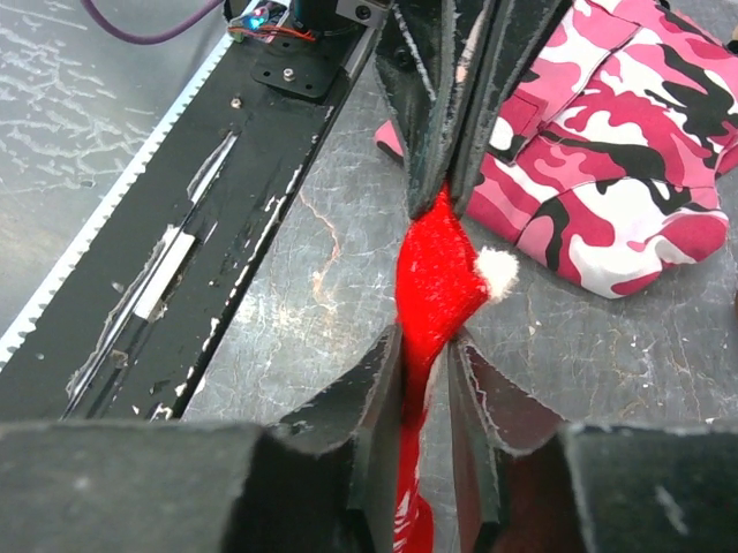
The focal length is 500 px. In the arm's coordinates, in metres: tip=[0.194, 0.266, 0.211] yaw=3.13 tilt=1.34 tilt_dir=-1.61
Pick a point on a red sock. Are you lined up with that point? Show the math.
Red sock: pixel (445, 288)
Going straight down, the gripper lands at: (425, 334)
Offset right in the image ≈ 0.003 m
Offset up in the image ≈ 0.006 m
Image right, in the arm's axes = (cos(yaw), sin(yaw)) = (cos(3.13), sin(3.13)) = (-1.000, 0.012)
Image up, in the arm's axes = (-sin(yaw), cos(yaw)) = (-0.012, -1.000)
Move = offset right · image right + offset up · image up = 0.003 · (-1.000, 0.012) + 0.006 · (-0.012, -1.000) = (-0.003, -0.006) m
New position = tip + move = (0.194, 0.266) + (-0.003, -0.006) = (0.191, 0.260) m
Distance to move = √((-0.003)² + (-0.006)²) = 0.007 m
Lined up (within 0.02 m)? 0.007 < 0.02, so yes
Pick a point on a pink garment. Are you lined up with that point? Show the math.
Pink garment: pixel (642, 110)
Going straight down, the gripper lands at: (425, 334)
Offset right in the image ≈ 0.205 m
Offset up in the image ≈ 0.264 m
Image right, in the arm's axes = (cos(yaw), sin(yaw)) = (cos(3.13), sin(3.13)) = (-1.000, 0.012)
Image up, in the arm's axes = (-sin(yaw), cos(yaw)) = (-0.012, -1.000)
Move = offset right · image right + offset up · image up = 0.205 · (-1.000, 0.012) + 0.264 · (-0.012, -1.000) = (-0.208, -0.262) m
New position = tip + move = (0.194, 0.266) + (-0.208, -0.262) = (-0.014, 0.004) m
Distance to move = √((-0.208)² + (-0.262)²) = 0.335 m
Lined up (within 0.02 m)? 0.335 ≥ 0.02, so no
